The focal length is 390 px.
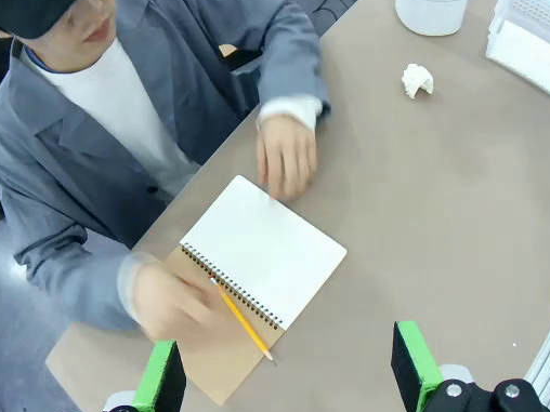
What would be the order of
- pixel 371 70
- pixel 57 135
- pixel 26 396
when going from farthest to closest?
1. pixel 26 396
2. pixel 371 70
3. pixel 57 135

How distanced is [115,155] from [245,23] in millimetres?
310

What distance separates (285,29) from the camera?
24.41 inches

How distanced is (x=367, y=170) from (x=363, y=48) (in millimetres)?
255

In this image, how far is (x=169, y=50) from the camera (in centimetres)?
54.4

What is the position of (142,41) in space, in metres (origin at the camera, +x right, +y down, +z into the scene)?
(-0.189, -0.241, 0.512)

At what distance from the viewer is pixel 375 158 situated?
59.0cm

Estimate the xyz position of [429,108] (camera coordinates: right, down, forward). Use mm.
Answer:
(258, -163, 608)

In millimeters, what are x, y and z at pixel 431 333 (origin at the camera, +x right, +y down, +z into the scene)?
(214, 170, 483)

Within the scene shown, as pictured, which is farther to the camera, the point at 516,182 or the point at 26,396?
the point at 26,396

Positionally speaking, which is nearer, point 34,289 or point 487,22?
point 487,22

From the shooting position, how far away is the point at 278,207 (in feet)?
1.91

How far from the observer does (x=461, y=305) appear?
490 mm

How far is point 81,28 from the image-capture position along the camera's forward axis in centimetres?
32.9

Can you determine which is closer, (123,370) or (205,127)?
(123,370)

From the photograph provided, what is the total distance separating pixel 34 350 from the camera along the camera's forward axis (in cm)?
143.9

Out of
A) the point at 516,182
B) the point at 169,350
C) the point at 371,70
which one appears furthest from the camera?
the point at 371,70

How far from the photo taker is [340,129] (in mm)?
617

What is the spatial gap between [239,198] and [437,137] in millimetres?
330

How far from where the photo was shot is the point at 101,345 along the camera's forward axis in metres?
0.55

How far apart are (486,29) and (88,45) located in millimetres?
715

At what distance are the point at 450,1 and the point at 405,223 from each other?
0.41m

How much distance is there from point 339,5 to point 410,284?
183.9 cm
